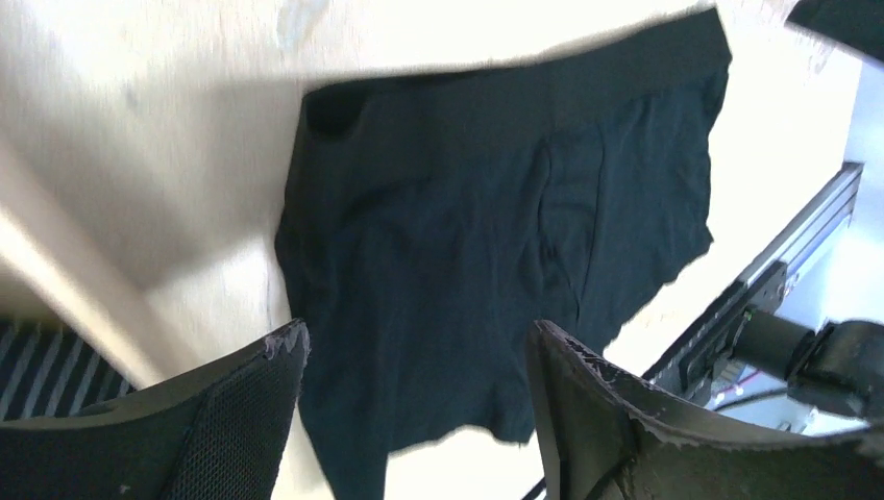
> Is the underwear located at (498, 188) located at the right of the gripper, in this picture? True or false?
True.
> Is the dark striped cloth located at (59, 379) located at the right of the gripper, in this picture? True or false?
False.
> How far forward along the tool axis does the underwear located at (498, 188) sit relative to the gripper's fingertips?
Approximately 9.8 cm.
